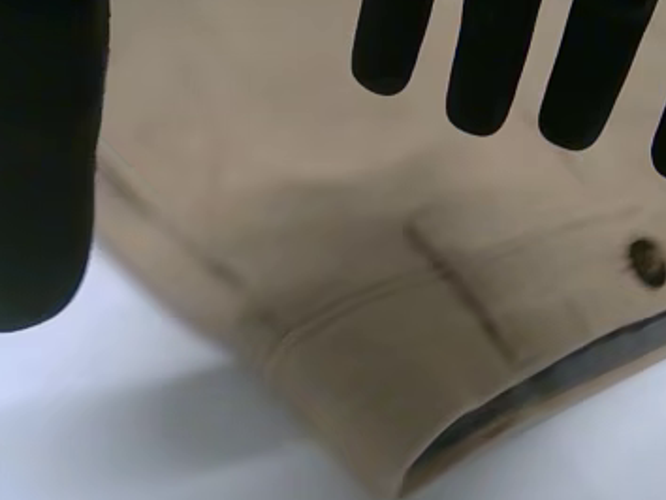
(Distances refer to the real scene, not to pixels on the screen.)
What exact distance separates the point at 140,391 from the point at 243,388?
2.4 centimetres

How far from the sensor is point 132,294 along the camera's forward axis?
194mm

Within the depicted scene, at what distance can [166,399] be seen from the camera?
176mm

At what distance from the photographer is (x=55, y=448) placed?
16.2cm

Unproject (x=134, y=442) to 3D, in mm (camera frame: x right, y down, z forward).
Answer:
(-44, 43, 168)

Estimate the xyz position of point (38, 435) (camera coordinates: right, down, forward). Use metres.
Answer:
(-0.063, 0.040, 0.164)

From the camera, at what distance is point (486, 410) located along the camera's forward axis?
20.0 cm

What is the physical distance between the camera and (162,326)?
0.623ft

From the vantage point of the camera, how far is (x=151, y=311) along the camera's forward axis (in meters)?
0.192

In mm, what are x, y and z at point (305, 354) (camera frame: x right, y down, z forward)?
(-7, 27, 190)

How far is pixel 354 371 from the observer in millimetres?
190

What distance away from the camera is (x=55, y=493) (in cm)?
15.6

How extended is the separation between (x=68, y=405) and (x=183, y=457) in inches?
1.11

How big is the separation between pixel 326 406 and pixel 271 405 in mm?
13

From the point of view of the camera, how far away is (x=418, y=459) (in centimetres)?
18.3

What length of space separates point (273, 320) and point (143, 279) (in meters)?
0.036
